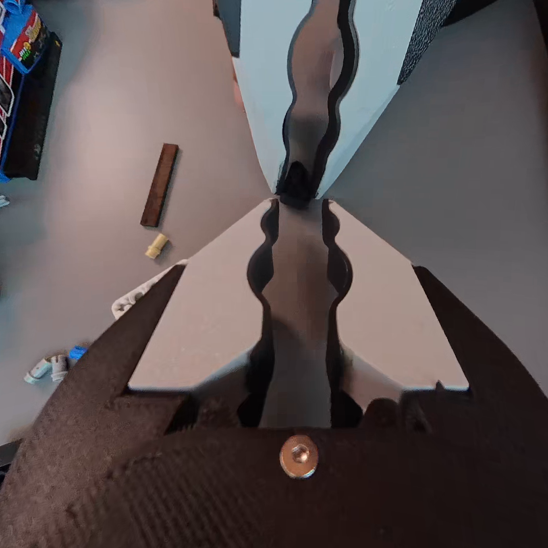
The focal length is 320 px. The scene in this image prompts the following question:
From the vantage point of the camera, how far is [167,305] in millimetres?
86

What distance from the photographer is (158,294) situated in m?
0.089

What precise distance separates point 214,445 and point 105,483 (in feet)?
0.050

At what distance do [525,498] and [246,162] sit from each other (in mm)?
166

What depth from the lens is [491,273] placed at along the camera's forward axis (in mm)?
156

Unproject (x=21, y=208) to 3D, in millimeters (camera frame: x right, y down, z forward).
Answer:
(-125, -35, 172)

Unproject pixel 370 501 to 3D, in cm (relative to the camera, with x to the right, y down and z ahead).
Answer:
(1.4, 3.1, 4.9)

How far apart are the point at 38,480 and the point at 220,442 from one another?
28 mm

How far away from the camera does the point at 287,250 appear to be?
163mm

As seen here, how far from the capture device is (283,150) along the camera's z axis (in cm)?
13.6

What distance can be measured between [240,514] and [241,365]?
0.026 metres

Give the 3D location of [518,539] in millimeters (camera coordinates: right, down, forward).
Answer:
(32, 34, 44)

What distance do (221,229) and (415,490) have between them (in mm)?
138

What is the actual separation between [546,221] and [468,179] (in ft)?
0.152

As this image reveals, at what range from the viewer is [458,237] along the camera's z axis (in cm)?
16.1

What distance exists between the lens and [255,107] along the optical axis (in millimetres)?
125

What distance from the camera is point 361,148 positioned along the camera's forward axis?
174 millimetres

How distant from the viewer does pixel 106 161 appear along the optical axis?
17.7 centimetres
